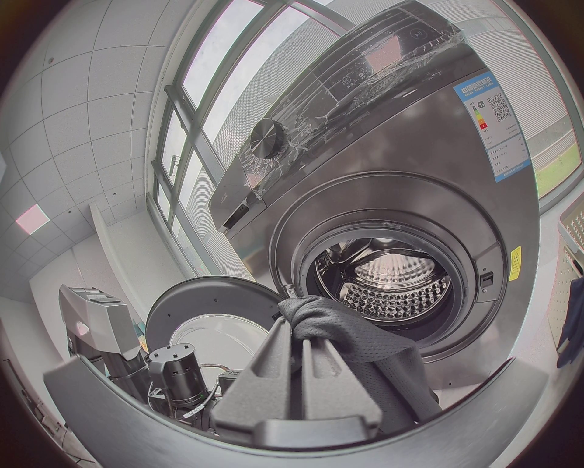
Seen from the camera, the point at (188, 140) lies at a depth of 135.5 cm.
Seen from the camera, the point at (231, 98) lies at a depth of 108.2 cm.
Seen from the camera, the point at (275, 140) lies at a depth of 20.1 cm.
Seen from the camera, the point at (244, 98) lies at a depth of 102.5 cm.
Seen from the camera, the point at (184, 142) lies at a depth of 155.8 cm.
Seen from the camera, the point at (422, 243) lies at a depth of 17.2 cm.
